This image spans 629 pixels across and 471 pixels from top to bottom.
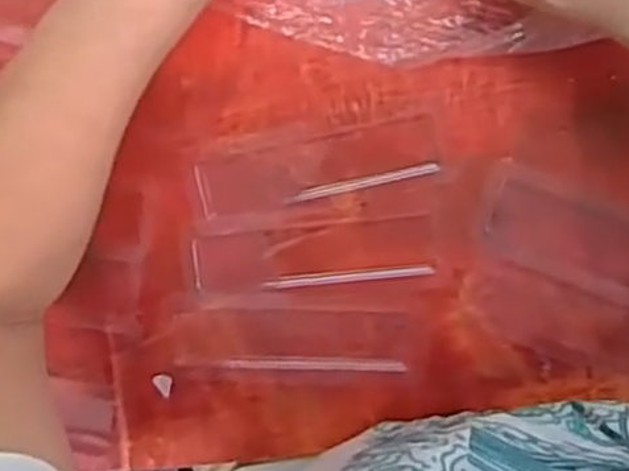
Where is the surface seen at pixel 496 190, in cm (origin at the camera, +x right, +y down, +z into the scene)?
(9.4, -2.3, 44.9)

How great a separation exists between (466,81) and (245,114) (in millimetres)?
115

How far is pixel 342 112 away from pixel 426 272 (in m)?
0.094

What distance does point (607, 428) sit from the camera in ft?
1.369

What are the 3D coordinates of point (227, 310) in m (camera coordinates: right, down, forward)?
(-0.046, 0.040, 0.466)

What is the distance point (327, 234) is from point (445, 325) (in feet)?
0.254

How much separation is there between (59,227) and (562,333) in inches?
10.28

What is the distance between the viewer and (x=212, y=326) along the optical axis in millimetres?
468

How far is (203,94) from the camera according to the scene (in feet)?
1.463

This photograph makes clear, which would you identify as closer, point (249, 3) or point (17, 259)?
point (17, 259)

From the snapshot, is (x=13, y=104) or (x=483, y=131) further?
(x=483, y=131)

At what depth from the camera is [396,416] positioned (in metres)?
0.467

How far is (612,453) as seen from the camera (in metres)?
0.401

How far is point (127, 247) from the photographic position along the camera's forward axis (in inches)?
17.87

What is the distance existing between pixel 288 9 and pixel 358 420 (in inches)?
8.63

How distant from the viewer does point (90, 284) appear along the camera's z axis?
462mm

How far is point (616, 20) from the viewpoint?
1.182ft

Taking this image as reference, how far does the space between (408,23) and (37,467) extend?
269 millimetres

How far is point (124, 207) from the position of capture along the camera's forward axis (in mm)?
449

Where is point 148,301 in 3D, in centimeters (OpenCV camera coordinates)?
(-8.7, 3.4, 46.0)
